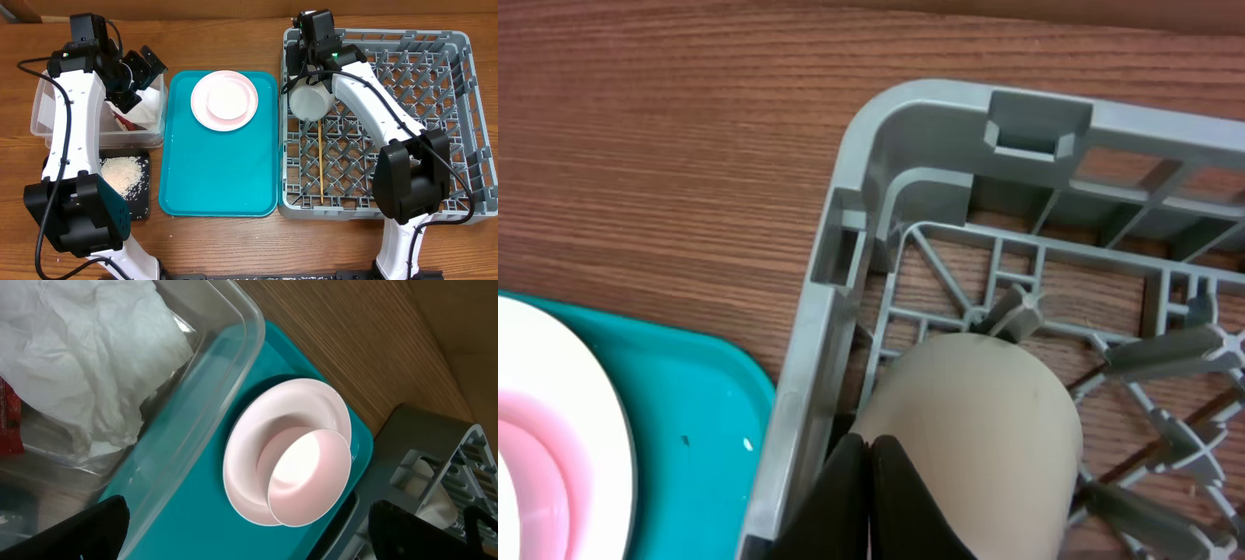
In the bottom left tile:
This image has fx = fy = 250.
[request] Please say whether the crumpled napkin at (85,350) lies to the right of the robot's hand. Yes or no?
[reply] No.
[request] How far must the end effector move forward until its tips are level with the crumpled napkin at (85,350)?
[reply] 3.9 inches.
